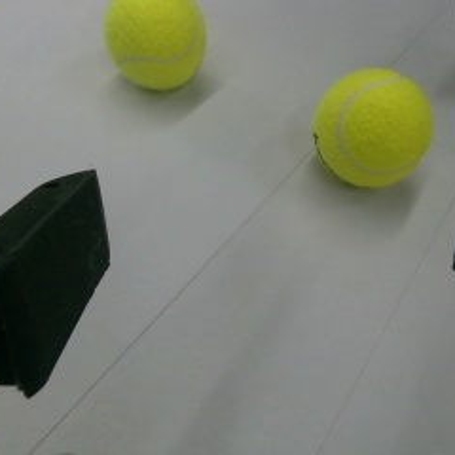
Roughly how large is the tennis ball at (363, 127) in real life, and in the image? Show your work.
Physical span ≈ 6.2 cm
Edges: (313, 127), (431, 127)
Span in the image = 431 - 313 = 118 px
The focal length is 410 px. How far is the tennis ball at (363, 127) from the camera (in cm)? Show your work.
Depth = focal length * physical span / span in the image = 410 * 6.2 / 118 = 21.5 cm
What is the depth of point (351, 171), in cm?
22.6
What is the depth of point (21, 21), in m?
0.32
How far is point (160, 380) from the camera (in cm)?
17.8
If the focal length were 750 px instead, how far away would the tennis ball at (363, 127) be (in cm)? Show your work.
Depth = focal length * physical span / span in the image = 750 * 6.2 / 118 = 39.4 cm
